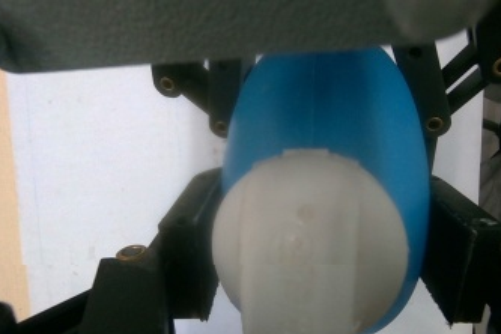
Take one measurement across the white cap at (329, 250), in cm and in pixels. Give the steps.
Physical size: about 3.8 cm
Endpoints: (226, 290), (401, 223)
Size in pixels = sqrt((401 - 226)^2 + (290 - 223)^2) = 187 px
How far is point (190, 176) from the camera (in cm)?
34.5
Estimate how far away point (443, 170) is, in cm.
31.1
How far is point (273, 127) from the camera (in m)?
0.069
